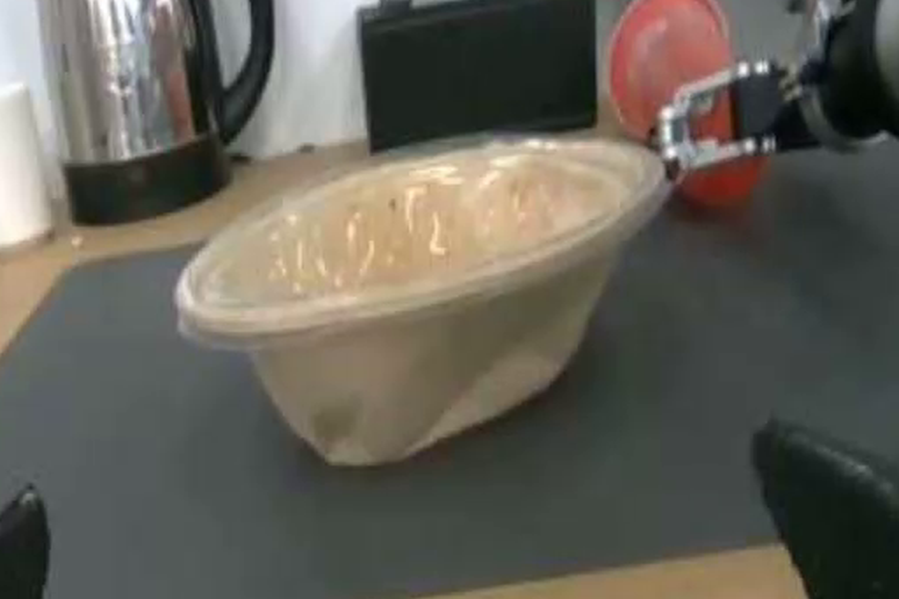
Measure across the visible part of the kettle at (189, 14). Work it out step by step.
True size ~ 19.5 cm
Edges: (45, 39), (272, 0)
Apparent size = sqrt((272 - 45)**2 + (39 - 0)**2) = 230 px
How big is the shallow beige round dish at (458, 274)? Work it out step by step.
True size ~ 16.6 cm
Edges: (257, 365), (664, 182)
Apparent size = sqrt((664 - 257)**2 + (365 - 182)**2) = 446 px
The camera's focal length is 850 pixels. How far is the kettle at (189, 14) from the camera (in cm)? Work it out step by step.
Distance = focal length * true size / apparent size = 850 * 19.5 / 230 = 72.1 cm
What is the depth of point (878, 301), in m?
0.381
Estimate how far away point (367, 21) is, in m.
0.707
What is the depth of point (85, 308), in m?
0.570
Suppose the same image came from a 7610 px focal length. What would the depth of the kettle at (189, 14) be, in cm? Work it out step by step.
Distance = focal length * true size / apparent size = 7610 * 19.5 / 230 = 645.2 cm
